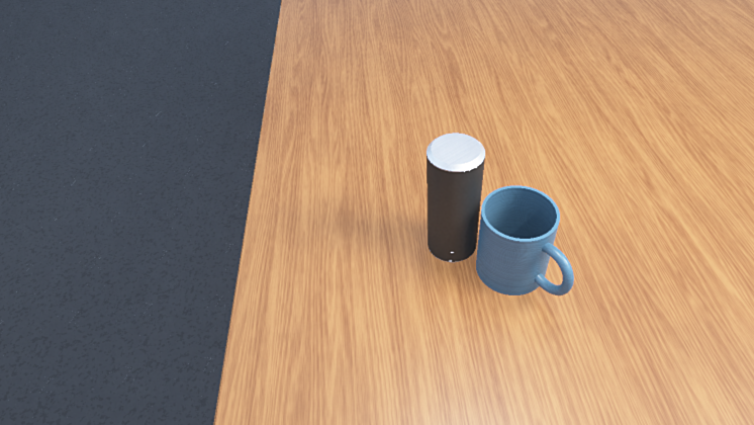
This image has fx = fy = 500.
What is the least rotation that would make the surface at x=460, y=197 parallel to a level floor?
approximately 90°
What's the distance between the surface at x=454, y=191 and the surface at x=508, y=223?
approximately 0.100 m
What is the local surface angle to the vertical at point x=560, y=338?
approximately 90°
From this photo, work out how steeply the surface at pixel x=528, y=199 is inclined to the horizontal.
approximately 90°
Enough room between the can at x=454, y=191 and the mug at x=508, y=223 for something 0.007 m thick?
no
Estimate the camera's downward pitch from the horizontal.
approximately 45°
